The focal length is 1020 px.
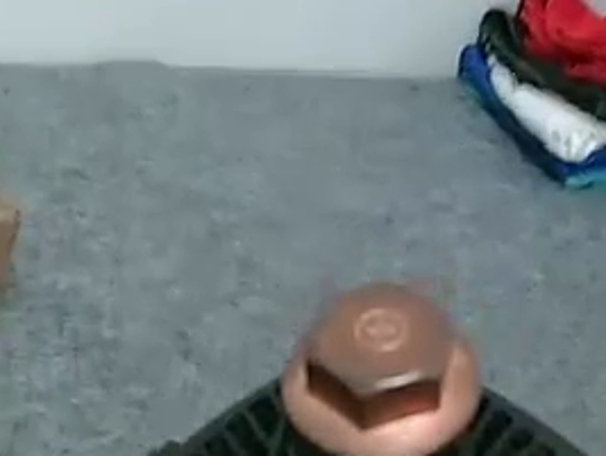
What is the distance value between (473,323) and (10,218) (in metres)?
0.25

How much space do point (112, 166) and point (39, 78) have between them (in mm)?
78

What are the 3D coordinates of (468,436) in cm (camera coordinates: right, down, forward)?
(1.8, 2.3, 11.2)

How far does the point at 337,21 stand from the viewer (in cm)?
67.1

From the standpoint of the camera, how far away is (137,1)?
0.59m

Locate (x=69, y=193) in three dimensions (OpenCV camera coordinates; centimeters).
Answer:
(-10.7, -1.6, 49.2)

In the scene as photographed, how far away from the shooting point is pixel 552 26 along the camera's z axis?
70.9cm

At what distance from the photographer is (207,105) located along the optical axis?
601mm

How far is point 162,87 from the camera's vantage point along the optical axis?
599 mm

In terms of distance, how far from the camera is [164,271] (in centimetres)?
47.0

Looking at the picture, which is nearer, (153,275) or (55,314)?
(55,314)

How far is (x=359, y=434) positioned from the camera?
0.364 ft

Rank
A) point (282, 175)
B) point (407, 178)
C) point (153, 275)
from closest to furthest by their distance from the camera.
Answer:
point (153, 275)
point (282, 175)
point (407, 178)

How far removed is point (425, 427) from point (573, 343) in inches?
17.61

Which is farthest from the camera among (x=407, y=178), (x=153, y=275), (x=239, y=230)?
(x=407, y=178)

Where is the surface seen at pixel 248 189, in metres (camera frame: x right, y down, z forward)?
(-0.028, -0.020, 0.546)

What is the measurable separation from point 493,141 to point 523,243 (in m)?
0.12

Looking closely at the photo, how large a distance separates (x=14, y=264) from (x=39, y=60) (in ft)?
0.58

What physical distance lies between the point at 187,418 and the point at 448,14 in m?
0.41

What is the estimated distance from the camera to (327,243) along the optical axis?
531mm

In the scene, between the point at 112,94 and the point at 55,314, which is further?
the point at 112,94

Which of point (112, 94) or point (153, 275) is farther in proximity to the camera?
point (112, 94)

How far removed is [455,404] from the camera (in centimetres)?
11.1
